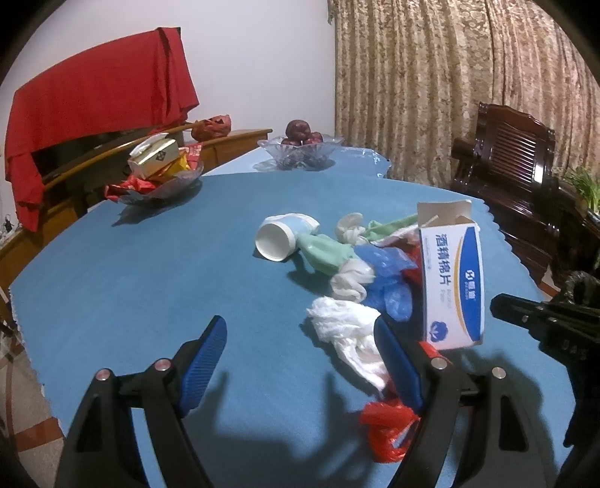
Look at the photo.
Q1. Which is closer to where the photo was taken from, the paper cup at [279, 238] or the green bag at [326, 253]?
A1. The green bag

Q2. Find the distance between the spot at pixel [207, 130] and the paper cup at [279, 238]. Report lengths in metres. No need to be exact.
A2. 1.25 meters

Q3. How far is the red plastic bag at [386, 424] from the spot at pixel [391, 407] in metres? No need to be exact.
A3. 0.01 meters

Q4. Tell me how far into the scene the red plastic bag at [386, 424] sits, measured from the camera. Report lengths in metres. No need to be exact.
A4. 0.11 meters

Q5. Check if the spot at pixel [281, 247] is closer to camera than the spot at pixel [391, 407].
A5. No

Q6. what is distance of the spot at pixel [207, 130] to the camera
Report lengths in metres. No need to be exact.
A6. 1.15 meters

